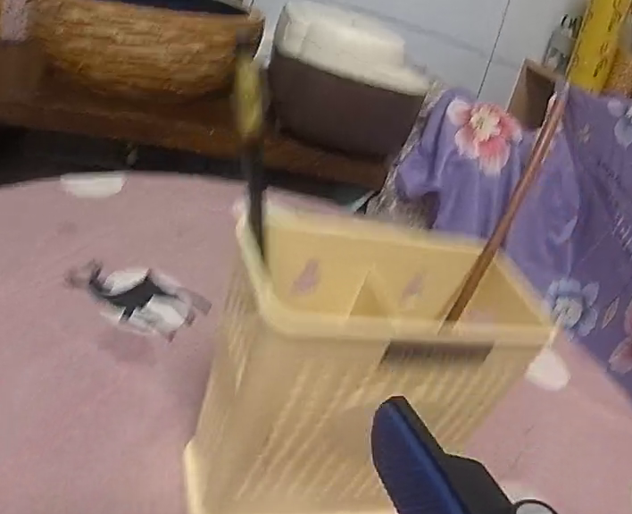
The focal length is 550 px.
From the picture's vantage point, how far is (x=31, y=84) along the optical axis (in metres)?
0.712

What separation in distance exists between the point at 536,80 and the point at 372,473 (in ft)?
4.032

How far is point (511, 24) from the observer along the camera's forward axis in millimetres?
1206

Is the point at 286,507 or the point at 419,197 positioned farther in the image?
the point at 419,197

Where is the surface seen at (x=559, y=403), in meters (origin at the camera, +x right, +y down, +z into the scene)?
(0.230, 0.129, 0.457)

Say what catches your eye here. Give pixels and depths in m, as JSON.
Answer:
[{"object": "brown wooden chopstick", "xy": [505, 216], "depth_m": 0.271}, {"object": "round table", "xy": [1, 337], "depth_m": 0.316}, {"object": "cream plastic utensil holder", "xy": [367, 364], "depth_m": 0.208}, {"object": "black chopstick", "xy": [253, 158], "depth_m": 0.215}]

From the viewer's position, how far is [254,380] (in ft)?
0.656

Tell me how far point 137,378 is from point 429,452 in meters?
0.277

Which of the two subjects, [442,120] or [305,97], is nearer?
[305,97]

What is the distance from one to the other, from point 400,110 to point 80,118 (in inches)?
17.67

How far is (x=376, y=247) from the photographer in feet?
0.868

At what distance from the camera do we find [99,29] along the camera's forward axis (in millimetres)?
661

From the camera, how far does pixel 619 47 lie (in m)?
1.048

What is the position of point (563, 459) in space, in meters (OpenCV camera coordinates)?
(0.212, 0.160, 0.397)

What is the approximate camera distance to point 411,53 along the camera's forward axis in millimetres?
1207

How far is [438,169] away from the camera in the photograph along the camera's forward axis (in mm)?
823

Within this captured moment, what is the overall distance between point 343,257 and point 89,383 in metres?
0.179

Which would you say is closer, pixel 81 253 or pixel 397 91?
pixel 81 253
